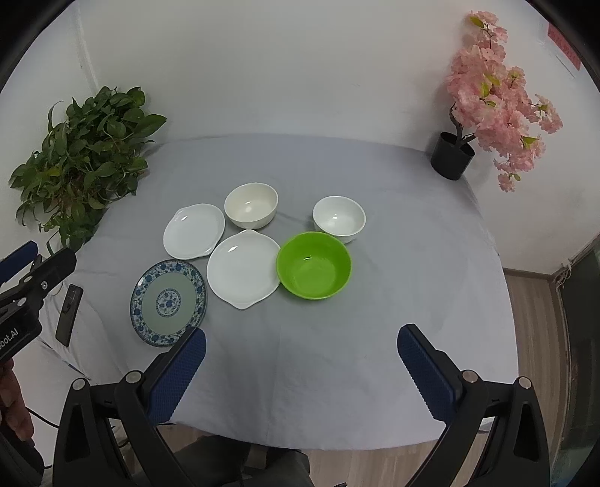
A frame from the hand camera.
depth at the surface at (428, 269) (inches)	16.9
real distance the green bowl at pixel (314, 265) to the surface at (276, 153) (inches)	14.6
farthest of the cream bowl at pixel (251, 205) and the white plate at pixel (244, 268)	cream bowl
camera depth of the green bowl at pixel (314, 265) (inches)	17.1
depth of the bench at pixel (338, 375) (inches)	13.3
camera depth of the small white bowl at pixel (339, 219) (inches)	19.2
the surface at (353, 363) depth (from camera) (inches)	13.7
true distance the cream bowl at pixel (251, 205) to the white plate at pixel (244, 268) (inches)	6.3
